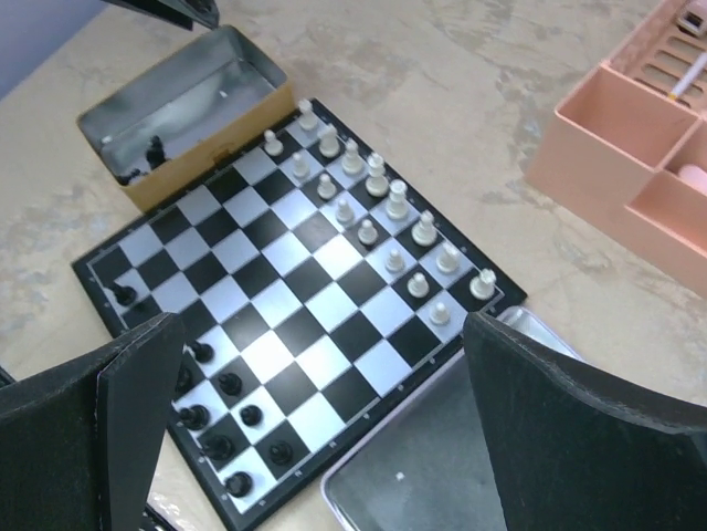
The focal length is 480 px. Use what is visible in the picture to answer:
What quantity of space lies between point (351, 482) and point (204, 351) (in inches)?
5.85

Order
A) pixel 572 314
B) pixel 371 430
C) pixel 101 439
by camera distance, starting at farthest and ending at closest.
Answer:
pixel 572 314 → pixel 371 430 → pixel 101 439

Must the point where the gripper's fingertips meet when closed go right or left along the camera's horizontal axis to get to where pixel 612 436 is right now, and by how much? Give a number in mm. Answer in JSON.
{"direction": "right", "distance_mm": 49}

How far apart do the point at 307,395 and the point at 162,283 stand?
0.526ft

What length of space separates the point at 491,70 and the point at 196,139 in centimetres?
31.3

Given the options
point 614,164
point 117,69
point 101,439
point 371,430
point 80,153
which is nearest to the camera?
point 101,439

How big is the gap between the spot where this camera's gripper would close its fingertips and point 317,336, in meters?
0.233

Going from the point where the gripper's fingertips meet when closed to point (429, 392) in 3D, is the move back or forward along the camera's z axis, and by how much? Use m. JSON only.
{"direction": "forward", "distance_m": 0.216}

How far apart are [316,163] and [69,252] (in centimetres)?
25.2

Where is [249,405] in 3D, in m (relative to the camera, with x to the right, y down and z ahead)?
(-0.078, 0.104, 0.353)

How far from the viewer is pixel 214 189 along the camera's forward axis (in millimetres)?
443

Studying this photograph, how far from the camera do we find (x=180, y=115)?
50.0cm

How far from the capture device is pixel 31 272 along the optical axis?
1.431 feet

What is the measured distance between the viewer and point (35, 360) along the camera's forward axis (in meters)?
0.400

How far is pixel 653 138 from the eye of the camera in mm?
391

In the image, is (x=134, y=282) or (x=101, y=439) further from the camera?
(x=134, y=282)

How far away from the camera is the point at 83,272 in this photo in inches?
16.36

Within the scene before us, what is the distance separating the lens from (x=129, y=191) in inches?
16.25

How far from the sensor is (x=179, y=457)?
0.360 m

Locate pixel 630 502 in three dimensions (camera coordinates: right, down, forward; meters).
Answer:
(0.040, 0.034, 0.070)

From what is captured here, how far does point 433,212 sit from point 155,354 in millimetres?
330

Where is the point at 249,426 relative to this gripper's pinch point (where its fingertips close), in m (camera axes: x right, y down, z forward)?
(-0.068, 0.101, 0.200)

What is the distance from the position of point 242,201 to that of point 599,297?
0.314m

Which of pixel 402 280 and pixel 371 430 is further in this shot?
pixel 402 280

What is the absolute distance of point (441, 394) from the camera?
368mm

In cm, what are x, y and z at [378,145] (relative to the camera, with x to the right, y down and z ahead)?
(2.4, -11.7, 47.4)

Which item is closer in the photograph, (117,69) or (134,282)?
(134,282)
